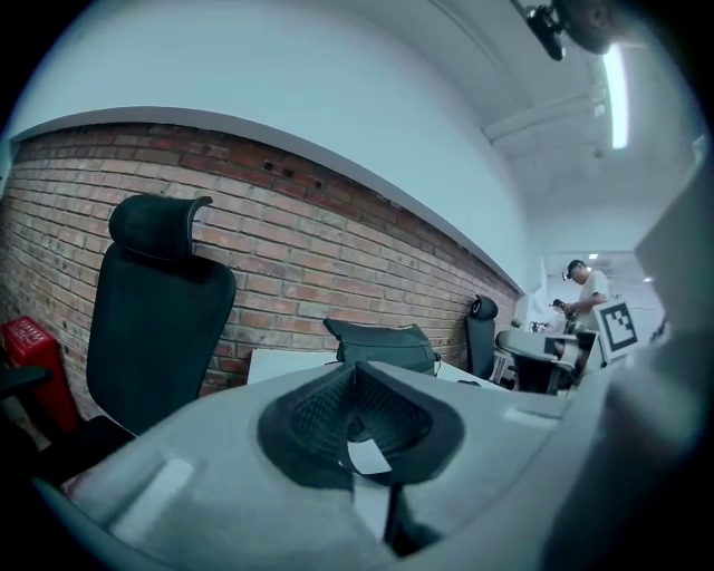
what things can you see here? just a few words office chairs, brick wall, dark bag, people, gripper, red object
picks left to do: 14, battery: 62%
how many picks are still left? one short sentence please there are 14 picks left to do.
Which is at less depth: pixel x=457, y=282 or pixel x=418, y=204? pixel x=418, y=204
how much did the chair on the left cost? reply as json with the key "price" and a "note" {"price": null, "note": "can't tell the price from a photo"}
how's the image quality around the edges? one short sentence the edges are dark and distorted, like a fisheye lens.
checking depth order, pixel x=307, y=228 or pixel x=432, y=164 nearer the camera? pixel x=307, y=228
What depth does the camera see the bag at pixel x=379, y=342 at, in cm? ~32.7 cm
